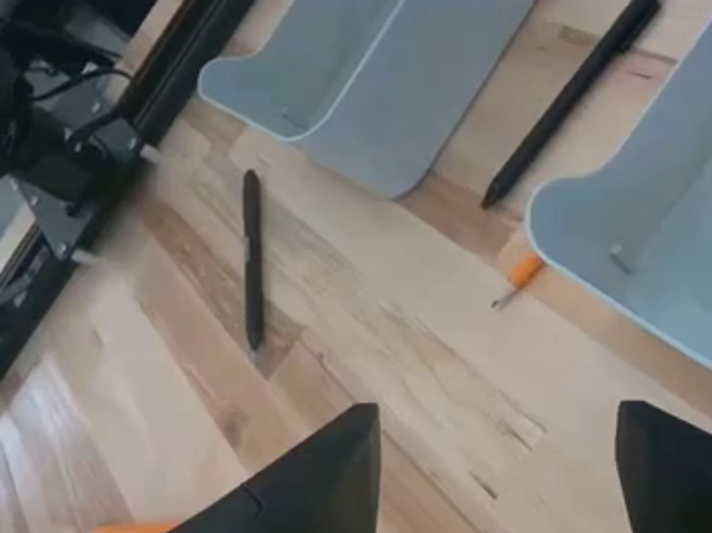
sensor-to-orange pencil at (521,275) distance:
0.316 m
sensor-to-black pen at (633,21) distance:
0.326 m
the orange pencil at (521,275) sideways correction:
right by 0.030 m
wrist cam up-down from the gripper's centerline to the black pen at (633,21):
up by 0.076 m
